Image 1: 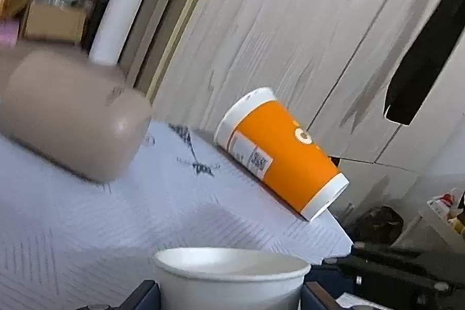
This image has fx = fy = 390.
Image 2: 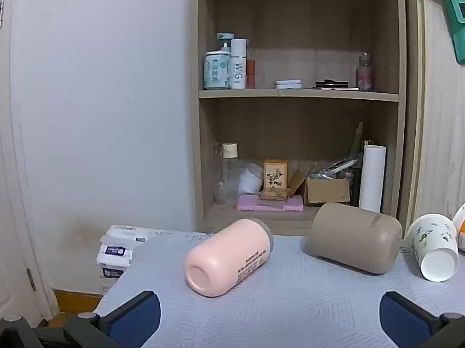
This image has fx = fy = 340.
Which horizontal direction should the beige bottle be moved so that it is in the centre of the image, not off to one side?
Left.
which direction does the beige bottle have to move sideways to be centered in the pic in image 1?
Right.
